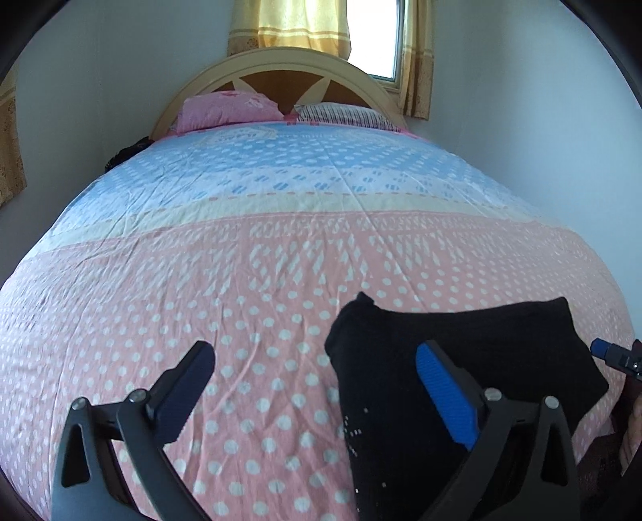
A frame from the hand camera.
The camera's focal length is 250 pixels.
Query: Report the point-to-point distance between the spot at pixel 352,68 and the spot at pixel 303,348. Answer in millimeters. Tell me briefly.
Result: About 1912 millimetres, straight-line.
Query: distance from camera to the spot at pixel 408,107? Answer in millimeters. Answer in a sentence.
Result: The camera is 1500 millimetres from the spot at pixel 408,107.
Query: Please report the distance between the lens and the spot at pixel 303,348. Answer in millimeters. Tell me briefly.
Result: Around 193 millimetres.
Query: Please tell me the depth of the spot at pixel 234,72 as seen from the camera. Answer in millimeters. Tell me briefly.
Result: About 1191 millimetres from the camera.
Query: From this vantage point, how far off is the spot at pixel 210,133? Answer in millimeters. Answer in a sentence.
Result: The depth is 948 millimetres.
